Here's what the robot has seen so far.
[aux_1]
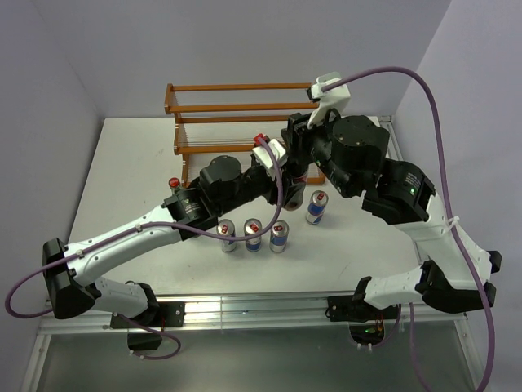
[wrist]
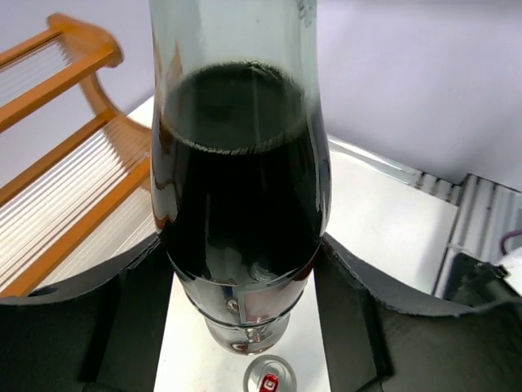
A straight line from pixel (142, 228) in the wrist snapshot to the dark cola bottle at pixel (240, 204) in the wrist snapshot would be 510 millimetres long.
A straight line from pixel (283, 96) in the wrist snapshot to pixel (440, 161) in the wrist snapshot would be 664 millimetres long.
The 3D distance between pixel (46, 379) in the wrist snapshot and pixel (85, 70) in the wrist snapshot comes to 342 millimetres.
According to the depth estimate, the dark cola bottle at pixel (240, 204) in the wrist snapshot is 85 millimetres from the camera.
